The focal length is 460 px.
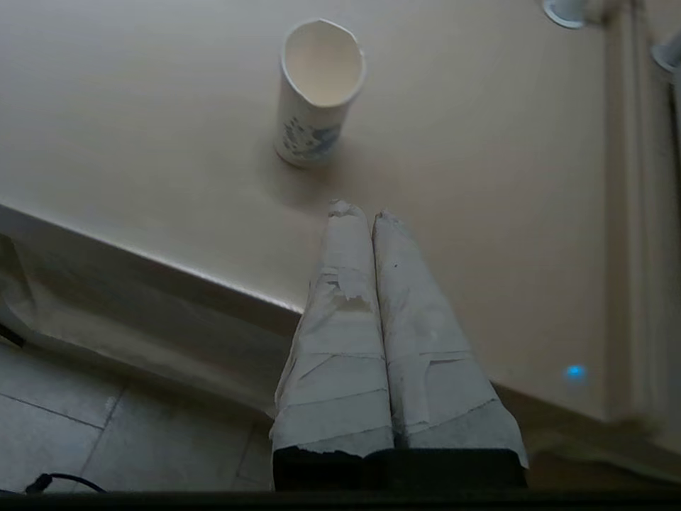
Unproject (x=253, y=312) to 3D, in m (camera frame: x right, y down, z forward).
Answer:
(-0.065, 0.042, 0.342)

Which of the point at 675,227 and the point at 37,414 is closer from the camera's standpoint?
the point at 675,227

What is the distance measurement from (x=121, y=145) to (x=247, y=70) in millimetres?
137

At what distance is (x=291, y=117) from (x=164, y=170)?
111 mm

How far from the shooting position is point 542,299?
0.378m

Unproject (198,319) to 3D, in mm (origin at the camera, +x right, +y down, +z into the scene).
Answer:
(-223, 99, 718)

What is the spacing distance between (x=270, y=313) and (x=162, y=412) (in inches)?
35.70

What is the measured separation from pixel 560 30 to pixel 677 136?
185 mm

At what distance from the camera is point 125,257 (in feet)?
1.082

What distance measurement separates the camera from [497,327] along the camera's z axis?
357 millimetres

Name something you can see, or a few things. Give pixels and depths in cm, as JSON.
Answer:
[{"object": "cup", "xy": [318, 92], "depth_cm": 31.0}]

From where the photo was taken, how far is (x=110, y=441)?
3.443 feet

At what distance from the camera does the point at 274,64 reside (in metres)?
0.433

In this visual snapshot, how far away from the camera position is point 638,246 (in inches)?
15.54

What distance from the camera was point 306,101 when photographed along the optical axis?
1.006 ft

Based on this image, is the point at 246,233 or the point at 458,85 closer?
the point at 246,233

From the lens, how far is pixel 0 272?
2.410 feet

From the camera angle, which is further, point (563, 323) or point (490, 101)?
point (490, 101)
